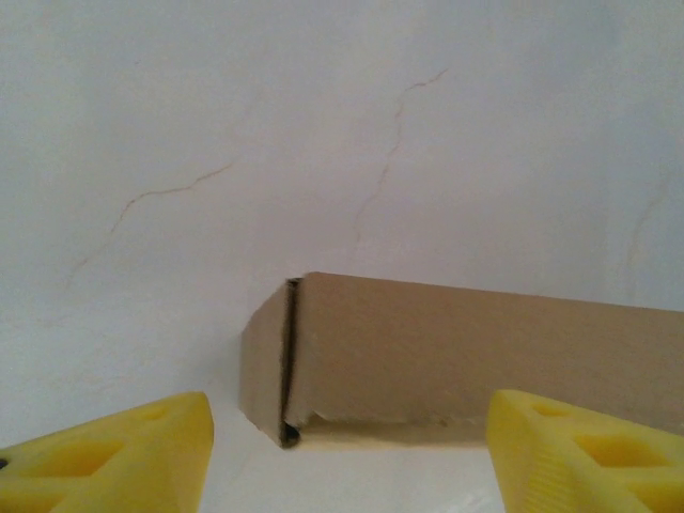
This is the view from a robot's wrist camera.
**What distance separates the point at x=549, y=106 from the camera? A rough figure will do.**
42 cm

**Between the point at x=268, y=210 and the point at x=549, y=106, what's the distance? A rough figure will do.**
31 cm

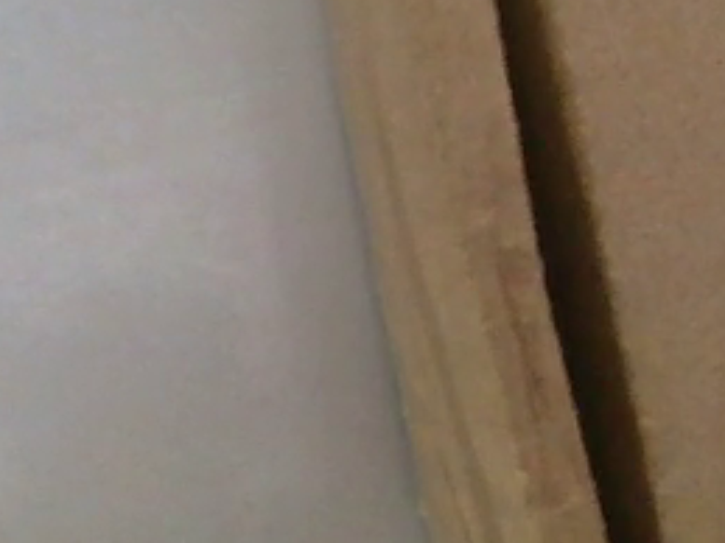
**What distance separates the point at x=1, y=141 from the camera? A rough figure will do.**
14 cm

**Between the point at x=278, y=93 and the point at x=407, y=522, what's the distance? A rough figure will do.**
6 cm

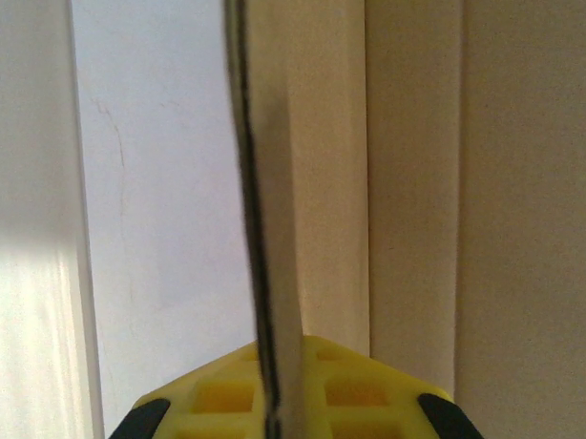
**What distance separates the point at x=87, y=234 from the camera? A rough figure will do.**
41 cm

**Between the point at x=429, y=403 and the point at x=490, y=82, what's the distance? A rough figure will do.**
17 cm

